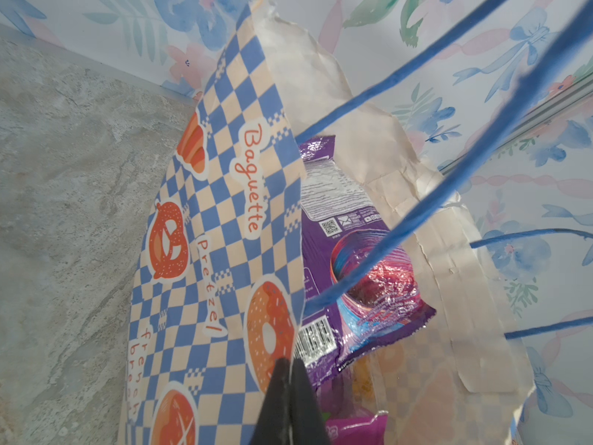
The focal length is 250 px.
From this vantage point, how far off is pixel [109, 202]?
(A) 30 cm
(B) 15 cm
(A)
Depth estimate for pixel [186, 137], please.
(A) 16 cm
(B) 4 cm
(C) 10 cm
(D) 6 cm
(A)
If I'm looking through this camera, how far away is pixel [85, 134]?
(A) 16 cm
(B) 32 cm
(B)
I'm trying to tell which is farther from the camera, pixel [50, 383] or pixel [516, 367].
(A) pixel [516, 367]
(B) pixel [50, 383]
(B)
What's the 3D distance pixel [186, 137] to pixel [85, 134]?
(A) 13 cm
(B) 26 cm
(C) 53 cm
(B)
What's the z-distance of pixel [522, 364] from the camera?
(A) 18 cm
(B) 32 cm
(A)
